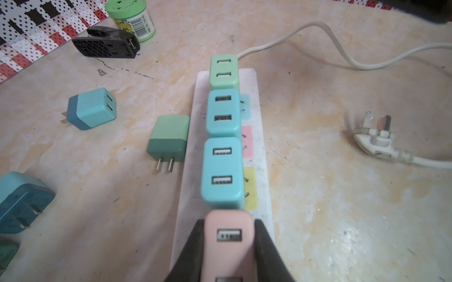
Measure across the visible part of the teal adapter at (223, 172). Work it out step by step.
True size ≈ 2.3 cm
Edge pixels: (201, 174), (243, 172)
Size in pixels = √((243 - 201)² + (174 - 172)²) = 42 px
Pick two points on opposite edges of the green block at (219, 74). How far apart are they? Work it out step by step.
True size ≈ 2.5 cm
Edge pixels: (209, 75), (238, 73)
Size in pixels = √((238 - 209)² + (75 - 73)²) = 29 px
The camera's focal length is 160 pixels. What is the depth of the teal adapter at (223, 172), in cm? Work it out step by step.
Distance = focal length × true size / size in pixels = 160 × 2.3 / 42 = 8.8 cm
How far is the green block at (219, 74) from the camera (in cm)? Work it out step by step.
Distance = focal length × true size / size in pixels = 160 × 2.5 / 29 = 13.8 cm
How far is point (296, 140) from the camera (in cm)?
18.7
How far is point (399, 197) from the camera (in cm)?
15.1
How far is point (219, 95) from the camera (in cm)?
12.4
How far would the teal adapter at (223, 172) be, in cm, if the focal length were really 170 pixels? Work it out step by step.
Distance = focal length × true size / size in pixels = 170 × 2.3 / 42 = 9.3 cm
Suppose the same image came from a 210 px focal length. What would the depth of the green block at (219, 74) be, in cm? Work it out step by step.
Distance = focal length × true size / size in pixels = 210 × 2.5 / 29 = 18.1 cm
